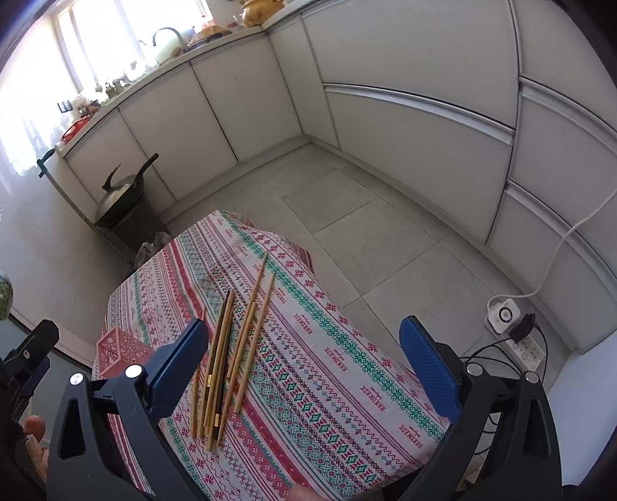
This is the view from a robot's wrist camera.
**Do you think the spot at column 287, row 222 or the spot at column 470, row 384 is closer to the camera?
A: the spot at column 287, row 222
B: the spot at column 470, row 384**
B

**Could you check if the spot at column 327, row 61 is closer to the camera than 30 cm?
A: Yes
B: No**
B

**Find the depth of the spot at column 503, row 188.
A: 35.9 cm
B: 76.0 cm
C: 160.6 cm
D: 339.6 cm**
A

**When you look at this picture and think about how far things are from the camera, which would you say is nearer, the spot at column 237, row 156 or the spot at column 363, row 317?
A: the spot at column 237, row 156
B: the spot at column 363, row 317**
B

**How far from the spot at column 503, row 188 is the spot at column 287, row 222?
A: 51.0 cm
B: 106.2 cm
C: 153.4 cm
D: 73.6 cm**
D

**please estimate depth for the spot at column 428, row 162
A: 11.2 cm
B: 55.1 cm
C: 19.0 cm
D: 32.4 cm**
B

